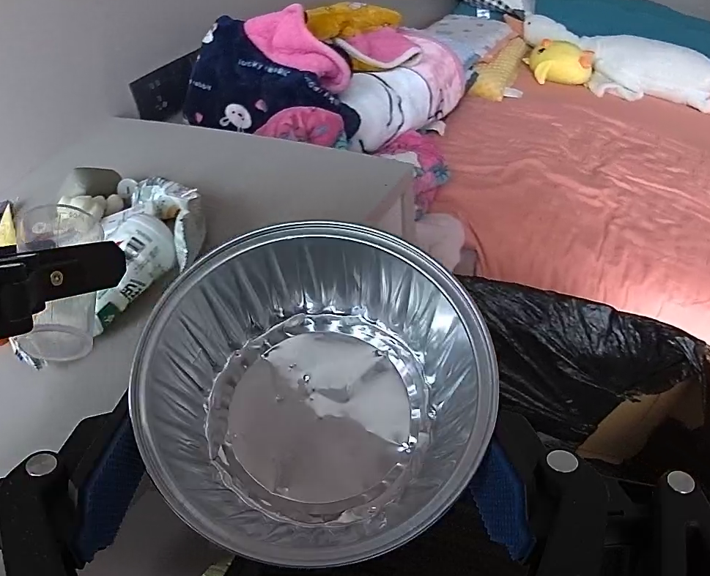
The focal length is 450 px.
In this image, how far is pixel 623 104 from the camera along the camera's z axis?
1.08 m

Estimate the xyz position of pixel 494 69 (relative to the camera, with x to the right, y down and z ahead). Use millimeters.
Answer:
(425, -629, 1166)

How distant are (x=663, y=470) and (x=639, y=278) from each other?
1.361ft

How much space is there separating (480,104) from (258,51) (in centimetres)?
70.3

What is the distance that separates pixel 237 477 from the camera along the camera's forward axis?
4.32 inches

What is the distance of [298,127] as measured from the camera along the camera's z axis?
54.5 cm

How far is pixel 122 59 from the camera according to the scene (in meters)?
0.57

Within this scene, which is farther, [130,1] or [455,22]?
[455,22]

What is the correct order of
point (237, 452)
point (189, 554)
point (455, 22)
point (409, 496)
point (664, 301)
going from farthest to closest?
point (455, 22) > point (664, 301) > point (189, 554) > point (237, 452) > point (409, 496)

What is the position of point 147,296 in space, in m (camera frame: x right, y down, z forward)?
(-0.152, 0.007, 0.308)

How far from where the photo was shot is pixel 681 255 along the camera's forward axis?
67.3 cm

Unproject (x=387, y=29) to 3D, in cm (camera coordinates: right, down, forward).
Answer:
(8.1, -53.3, 82.6)

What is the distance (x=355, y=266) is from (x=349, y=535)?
65mm

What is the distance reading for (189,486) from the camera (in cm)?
9.1

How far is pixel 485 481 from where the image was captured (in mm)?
89

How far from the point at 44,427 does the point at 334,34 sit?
752 millimetres

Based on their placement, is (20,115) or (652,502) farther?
(20,115)

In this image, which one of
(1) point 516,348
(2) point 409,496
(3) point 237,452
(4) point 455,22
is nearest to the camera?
(2) point 409,496

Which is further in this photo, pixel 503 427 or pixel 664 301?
pixel 664 301

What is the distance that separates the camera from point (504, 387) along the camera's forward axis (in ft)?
1.51

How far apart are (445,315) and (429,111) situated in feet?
2.79

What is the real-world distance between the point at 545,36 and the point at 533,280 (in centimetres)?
102.5

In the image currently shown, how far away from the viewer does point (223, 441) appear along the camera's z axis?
0.375 ft
